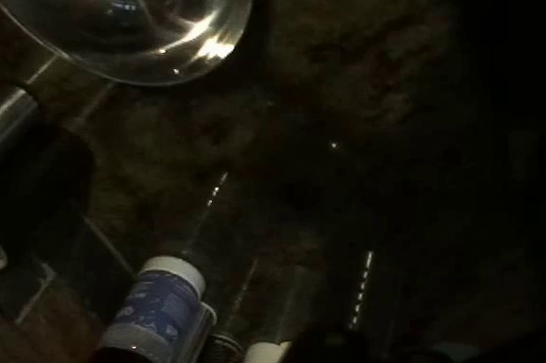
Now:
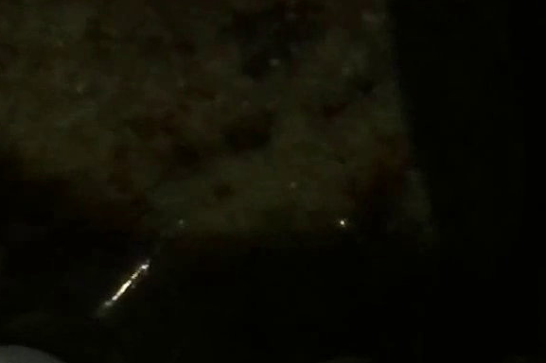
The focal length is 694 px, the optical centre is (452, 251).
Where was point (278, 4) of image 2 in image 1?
[216, 120]
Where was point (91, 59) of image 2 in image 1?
[158, 148]
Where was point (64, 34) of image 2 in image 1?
[147, 142]
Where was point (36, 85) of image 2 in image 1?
[142, 160]
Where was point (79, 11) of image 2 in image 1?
[150, 134]
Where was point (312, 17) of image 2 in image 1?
[229, 122]
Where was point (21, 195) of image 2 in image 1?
[148, 199]
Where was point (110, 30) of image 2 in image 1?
[162, 138]
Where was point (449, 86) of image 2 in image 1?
[287, 136]
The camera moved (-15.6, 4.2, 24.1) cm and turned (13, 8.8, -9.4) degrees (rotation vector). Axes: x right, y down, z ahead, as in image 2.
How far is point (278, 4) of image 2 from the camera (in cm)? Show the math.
Same point in image 1: (216, 120)
Lens distortion: small
Without the rotation = (216, 120) rotated by (-13, -8.8, 9.4) degrees = (110, 228)
Disparity in y = 228 - 4 = 224 px
Pixels from centre = 228 - 251 = -23 px
Depth = (focal length * move down - pixels from centre * move ahead) / disparity = (694 * 4.2 - (-23) * 24.1) / 224 = (2914.8 - (-554.3)) / 224 = 3469.1 / 224 = 15.5 cm
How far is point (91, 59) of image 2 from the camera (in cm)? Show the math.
Same point in image 1: (158, 148)
Lens distortion: small
Without the rotation = (158, 148) rotated by (-13, -8.8, 9.4) degrees = (38, 245)
Disparity in y = 245 - 59 = 186 px
Pixels from centre = 245 - 251 = -6 px
Depth = (focal length * move down - pixels from centre * move ahead) / disparity = (694 * 4.2 - (-6) * 24.1) / 186 = (2914.8 - (-144.6)) / 186 = 3059.4 / 186 = 16.4 cm
